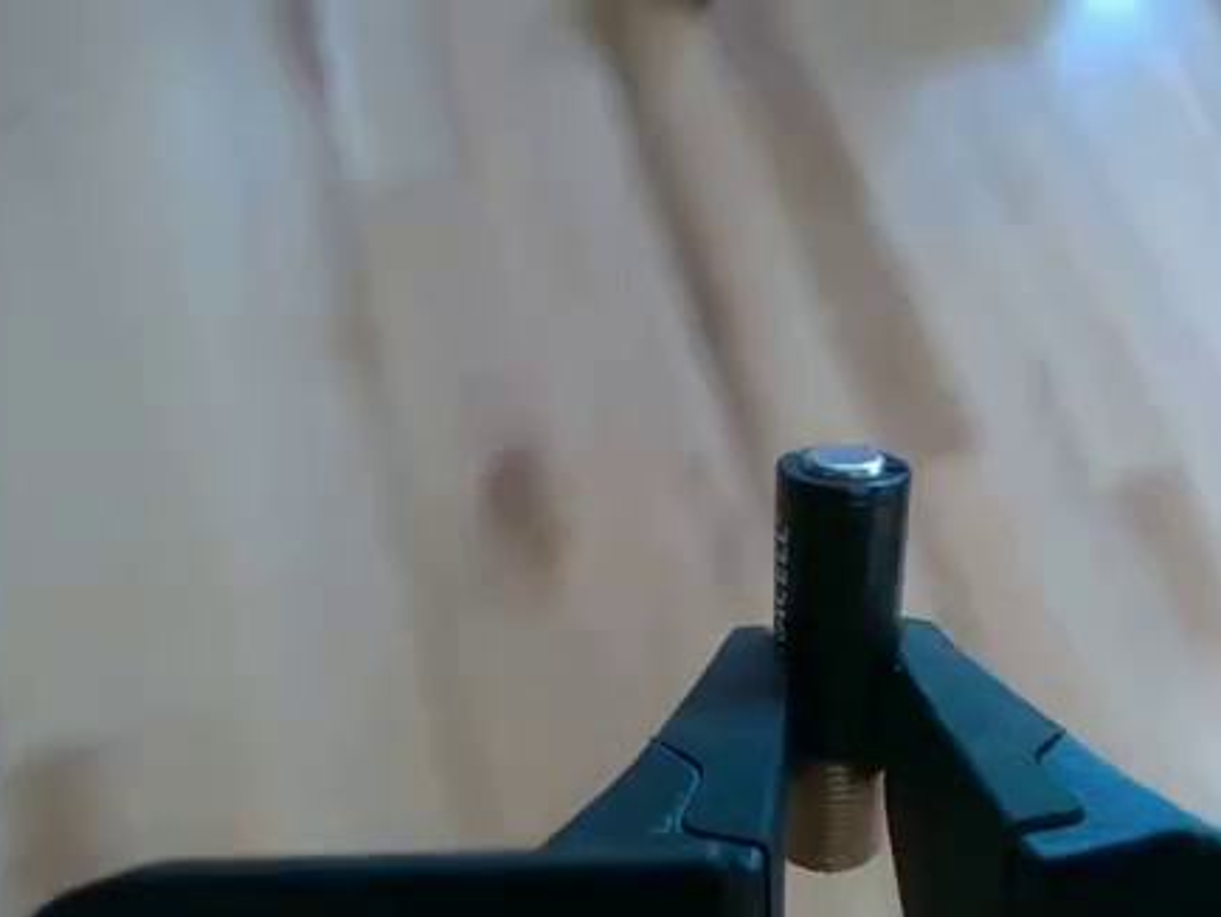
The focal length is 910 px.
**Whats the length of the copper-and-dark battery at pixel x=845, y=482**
Looks like 0.046 m.

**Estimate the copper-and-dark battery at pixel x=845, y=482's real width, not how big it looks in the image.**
About 0.012 m, judging by the image.

